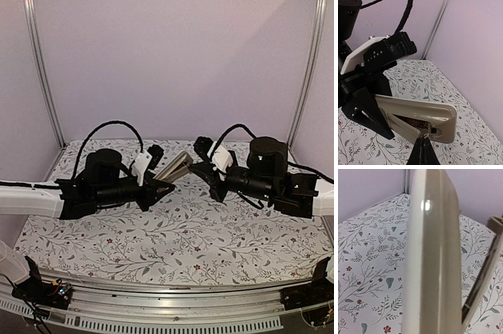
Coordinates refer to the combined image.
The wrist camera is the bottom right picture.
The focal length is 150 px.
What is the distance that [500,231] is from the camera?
0.239 ft

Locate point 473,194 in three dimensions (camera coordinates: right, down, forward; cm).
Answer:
(23.4, -25.6, 62.1)

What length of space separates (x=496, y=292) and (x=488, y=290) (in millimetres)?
21

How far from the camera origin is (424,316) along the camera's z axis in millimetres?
43

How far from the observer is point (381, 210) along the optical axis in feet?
2.058

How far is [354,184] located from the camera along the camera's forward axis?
1.769 feet

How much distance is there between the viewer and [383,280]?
37.1cm

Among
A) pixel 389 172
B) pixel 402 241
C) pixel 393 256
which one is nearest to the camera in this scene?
pixel 393 256

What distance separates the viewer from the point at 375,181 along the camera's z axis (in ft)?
2.048

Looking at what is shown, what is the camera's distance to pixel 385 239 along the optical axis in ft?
1.602

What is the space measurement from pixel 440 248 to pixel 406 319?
0.025m

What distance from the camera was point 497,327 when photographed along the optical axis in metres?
0.288

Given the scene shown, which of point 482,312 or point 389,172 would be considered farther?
point 389,172

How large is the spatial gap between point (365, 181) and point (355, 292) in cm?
46.6

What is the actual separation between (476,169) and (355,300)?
2.094 ft

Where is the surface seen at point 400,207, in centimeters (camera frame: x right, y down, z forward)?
(-8.9, -19.2, 65.4)

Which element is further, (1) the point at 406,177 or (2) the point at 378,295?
(1) the point at 406,177
